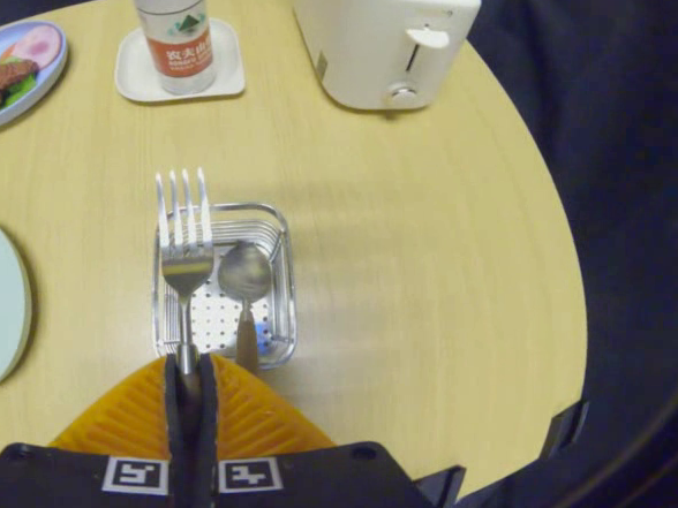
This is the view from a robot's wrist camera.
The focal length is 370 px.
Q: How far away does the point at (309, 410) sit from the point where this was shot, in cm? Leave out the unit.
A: 27.1
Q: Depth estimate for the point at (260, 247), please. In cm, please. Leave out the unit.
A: 28.4
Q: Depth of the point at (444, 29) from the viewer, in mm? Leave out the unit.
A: 246
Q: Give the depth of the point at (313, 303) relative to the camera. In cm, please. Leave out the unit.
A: 29.3
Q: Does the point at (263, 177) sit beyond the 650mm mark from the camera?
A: No.
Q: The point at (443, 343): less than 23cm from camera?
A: No.
